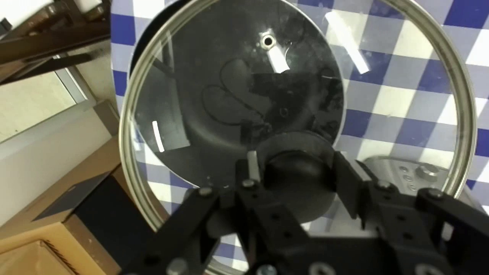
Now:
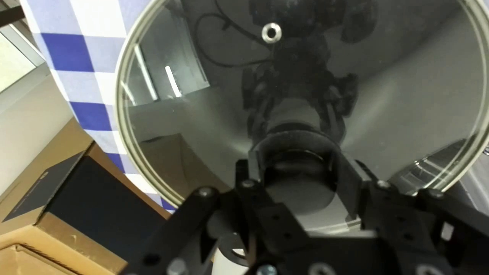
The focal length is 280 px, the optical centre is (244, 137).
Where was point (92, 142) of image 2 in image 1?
[118, 164]
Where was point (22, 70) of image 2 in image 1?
[64, 105]
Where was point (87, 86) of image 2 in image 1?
hidden
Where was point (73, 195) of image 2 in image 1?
[95, 205]
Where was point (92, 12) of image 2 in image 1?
hidden
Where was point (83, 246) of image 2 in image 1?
[95, 251]
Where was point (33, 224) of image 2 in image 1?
[62, 221]
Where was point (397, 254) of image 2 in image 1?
on the gripper
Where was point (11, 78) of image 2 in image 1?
[53, 111]
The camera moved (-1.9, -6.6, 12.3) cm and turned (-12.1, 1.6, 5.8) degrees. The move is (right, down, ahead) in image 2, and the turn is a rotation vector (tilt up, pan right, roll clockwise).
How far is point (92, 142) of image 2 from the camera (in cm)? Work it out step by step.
Match in image 1: (118, 164)
Lens distortion: small
Without the rotation = (118, 164) rotated by (12.1, -1.6, -5.8) degrees = (109, 118)
Parallax in y = 118 - 142 = -24 px
Pixels from centre = 118 - 137 = -19 px
Depth = (focal length · move down - pixels from centre · move ahead) / parallax = (280 · (-6.6) - (-19) · 12.3) / (-24) = (-1848 - (-233.7)) / (-24) = -1614.3 / (-24) = 67.3 cm
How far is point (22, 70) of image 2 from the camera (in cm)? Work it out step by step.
Match in image 1: (64, 105)
Lens distortion: small
Without the rotation = (64, 105) rotated by (12.1, -1.6, -5.8) degrees = (39, 62)
Parallax in x = 39 - 22 = 17 px
Pixels from centre = 39 - 244 = -205 px
Depth = (focal length · move right - pixels from centre · move ahead) / parallax = (280 · (-1.9) - (-205) · 12.3) / 17 = (-532 - (-2521.5)) / 17 = 1989.5 / 17 = 117.0 cm
